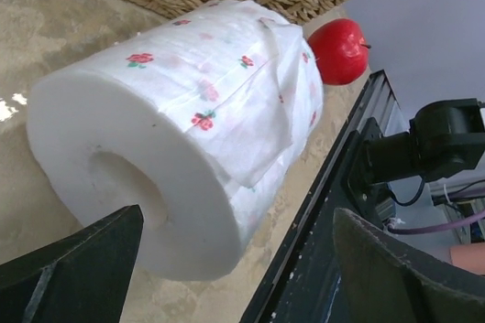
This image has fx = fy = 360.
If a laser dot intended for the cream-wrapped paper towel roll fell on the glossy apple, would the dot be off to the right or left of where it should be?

Right.

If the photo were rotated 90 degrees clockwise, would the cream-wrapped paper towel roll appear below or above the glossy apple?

Above.

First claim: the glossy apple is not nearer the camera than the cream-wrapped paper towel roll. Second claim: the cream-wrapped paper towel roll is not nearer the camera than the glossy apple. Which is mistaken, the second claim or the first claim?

The second claim.

